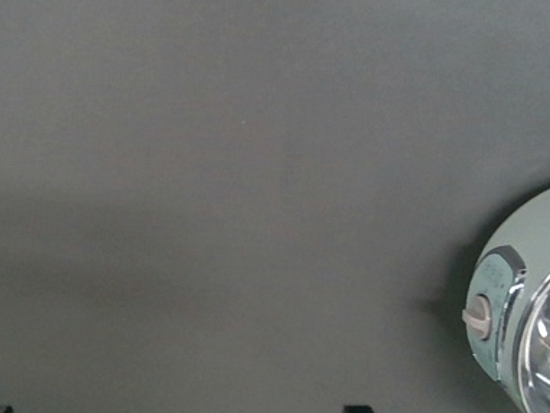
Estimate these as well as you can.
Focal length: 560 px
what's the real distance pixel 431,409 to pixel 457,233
0.207 m
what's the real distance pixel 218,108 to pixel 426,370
0.363 m
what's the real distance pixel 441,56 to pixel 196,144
0.247 m
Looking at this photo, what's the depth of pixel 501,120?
0.559 m
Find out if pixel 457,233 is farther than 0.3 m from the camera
yes
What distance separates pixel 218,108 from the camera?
0.559 m
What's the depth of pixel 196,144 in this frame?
0.569 m
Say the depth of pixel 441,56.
0.545 m
